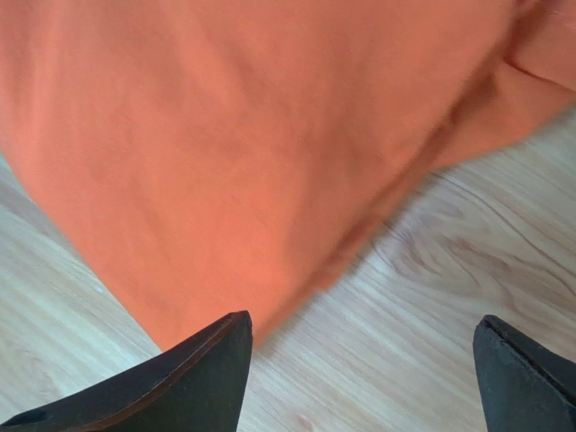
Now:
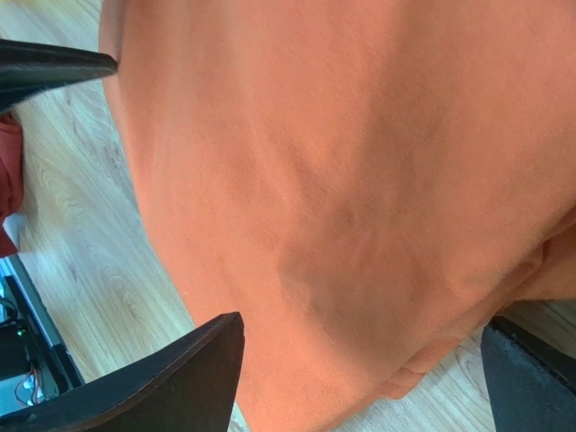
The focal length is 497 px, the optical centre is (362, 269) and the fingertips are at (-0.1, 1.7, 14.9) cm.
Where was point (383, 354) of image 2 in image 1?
[317, 243]
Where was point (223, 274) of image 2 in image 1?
[137, 198]
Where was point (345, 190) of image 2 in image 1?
[284, 82]
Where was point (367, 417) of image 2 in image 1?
[289, 328]
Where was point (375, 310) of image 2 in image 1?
[312, 195]
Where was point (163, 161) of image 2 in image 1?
[52, 83]
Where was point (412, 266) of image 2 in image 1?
[346, 144]
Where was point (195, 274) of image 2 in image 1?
[100, 206]
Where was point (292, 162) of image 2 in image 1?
[232, 59]
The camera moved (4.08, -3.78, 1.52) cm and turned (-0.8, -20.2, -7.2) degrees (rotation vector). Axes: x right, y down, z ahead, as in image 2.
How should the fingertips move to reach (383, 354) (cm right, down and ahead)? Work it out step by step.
Same point in image 1: (317, 243)
Lens distortion: small
With the camera's turn undone = (317, 243) rotated by (0.8, 20.2, 7.2) degrees = (499, 241)
Disparity in x = 499 − 383 = 116 px
Pixels from centre = 499 − 362 = 137 px
Depth = (focal length × move right − pixels from centre × move ahead) ÷ disparity = (497 × 4.08 − 137 × 1.52) ÷ 116 = (2027.76 − 208.24) ÷ 116 = 1819.52 ÷ 116 = 15.7 cm
Right of the camera = (x − centre x) × depth ÷ focal length = (383 − 362) × 15.7 ÷ 497 = 0.7 cm
Down from the camera = (y − centre y) × depth ÷ focal length = (354 − 269) × 15.7 ÷ 497 = 2.7 cm
Offset = (right, down, depth) − fingertips = (0.7, 2.7, 15.7) − (-0.1, 1.7, 14.9) = (0.8, 1.0, 0.8) cm
Between the fingers? maybe
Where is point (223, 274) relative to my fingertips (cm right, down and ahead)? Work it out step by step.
Same point in image 1: (137, 198)
Lens distortion: small
With the camera's turn undone = (137, 198) rotated by (0.8, 20.2, 7.2) degrees = (335, 182)
Disparity in x = 335 − 223 = 112 px
Pixels from centre = 335 − 362 = -27 px
Depth = (focal length × move right − pixels from centre × move ahead) ÷ disparity = (497 × 4.08 − (-27) × 1.52) ÷ 112 = (2027.76 − (-41.04)) ÷ 112 = 2068.8 ÷ 112 = 18.5 cm
Right of the camera = (x − centre x) × depth ÷ focal length = (223 − 362) × 18.5 ÷ 497 = -5.2 cm
Down from the camera = (y − centre y) × depth ÷ focal length = (274 − 269) × 18.5 ÷ 497 = 0.2 cm
Offset = (right, down, depth) − fingertips = (-5.2, 0.2, 18.5) − (-0.1, 1.7, 14.9) = (-5.1, -1.5, 3.6) cm
Between the fingers? no
